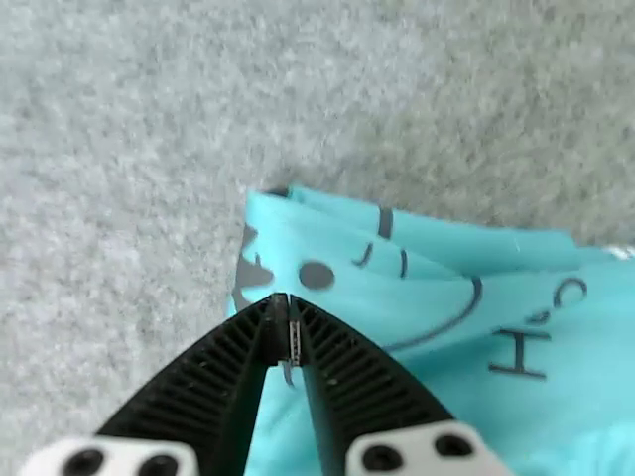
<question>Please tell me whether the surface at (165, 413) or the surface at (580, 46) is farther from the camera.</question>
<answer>surface at (580, 46)</answer>
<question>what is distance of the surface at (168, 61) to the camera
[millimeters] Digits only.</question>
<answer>136</answer>
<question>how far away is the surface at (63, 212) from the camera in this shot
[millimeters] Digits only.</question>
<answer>148</answer>
